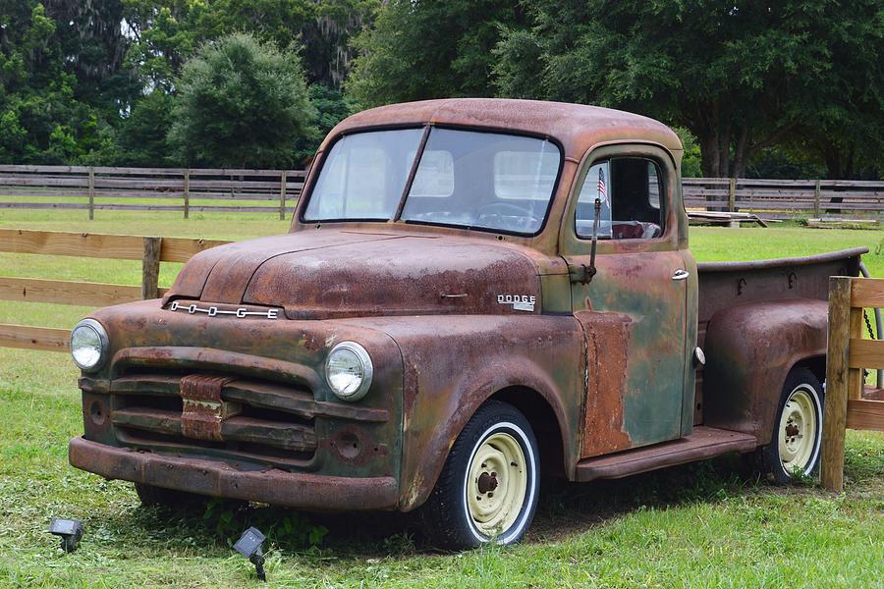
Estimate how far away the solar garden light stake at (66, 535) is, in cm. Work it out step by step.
Edge pixels: (66, 518), (66, 552)
Real span ≈ 13.6 cm
Span in pixels = 552 - 518 = 34 px
Focal length ≈ 1220 px
Depth = focal length · real span / span in pixels = 1220 · 13.6 / 34 = 488.0 cm
